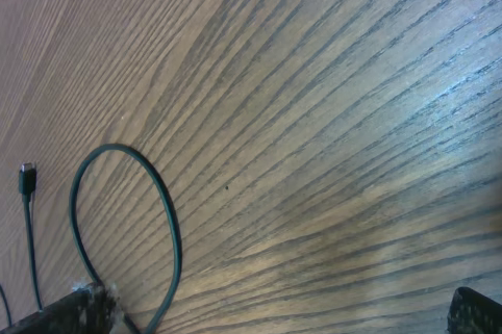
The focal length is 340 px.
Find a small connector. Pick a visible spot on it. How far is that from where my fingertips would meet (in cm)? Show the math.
Where the fingertips would meet: at (285, 303), depth ≈ 9.5 cm
Small connector: at (26, 172), depth ≈ 30.6 cm
Ahead = object depth − fingertip depth = 30.6 − 9.5 = 21.1 cm
Right of the fingertips ≈ -23.7 cm
Down from the fingertips ≈ -4.2 cm
Straight-line distance = √(ahead² + right² + down²) = √(21.1² + (-23.7)² + (-4.2)²) = 32.0 cm
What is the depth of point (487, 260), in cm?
11.8
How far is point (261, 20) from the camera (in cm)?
15.4
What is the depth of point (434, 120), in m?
0.121
